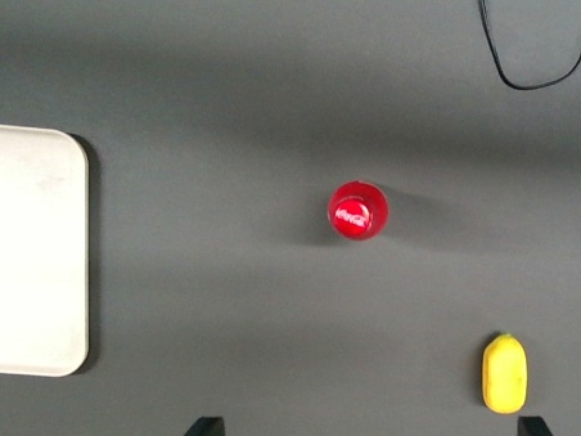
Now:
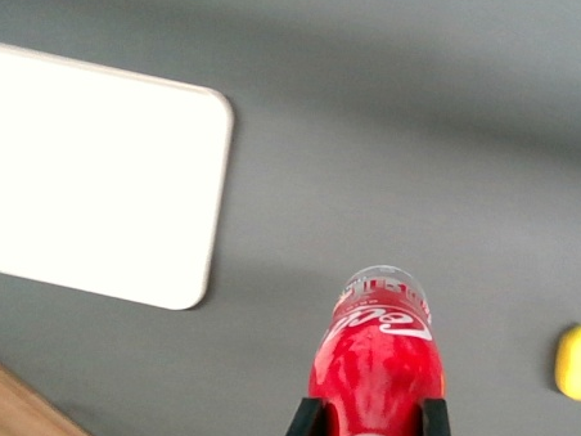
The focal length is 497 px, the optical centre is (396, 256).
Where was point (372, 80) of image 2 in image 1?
[239, 100]
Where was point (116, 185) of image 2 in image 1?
out of view
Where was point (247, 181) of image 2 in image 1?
[118, 227]
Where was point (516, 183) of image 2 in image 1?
[410, 192]
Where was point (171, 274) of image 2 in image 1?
[49, 338]
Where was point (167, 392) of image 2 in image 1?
out of view
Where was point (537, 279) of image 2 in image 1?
[449, 291]
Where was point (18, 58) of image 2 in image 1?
out of view
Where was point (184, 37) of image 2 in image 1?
[20, 75]
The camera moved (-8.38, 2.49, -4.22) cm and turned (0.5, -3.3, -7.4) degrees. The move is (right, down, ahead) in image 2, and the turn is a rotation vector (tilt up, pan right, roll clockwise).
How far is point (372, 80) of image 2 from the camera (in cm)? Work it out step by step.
Match in image 1: (239, 100)
Lens distortion: small
Without the rotation = (239, 100) rotated by (-0.5, 3.3, 7.4) degrees = (291, 90)
Parallax in x = 291 − 372 = -81 px
Pixels from centre = 291 − 396 = -105 px
Depth = (focal length × move right − pixels from centre × move ahead) ÷ parallax = (497 × (-8.38) − (-105) × (-4.22)) ÷ (-81) = (-4164.86 − 443.1) ÷ (-81) = -4607.96 ÷ (-81) = 56.9 cm
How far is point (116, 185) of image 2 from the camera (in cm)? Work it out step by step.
Match in image 1: out of view, so can't triangulate
Estimated depth ≈ 59.3 cm
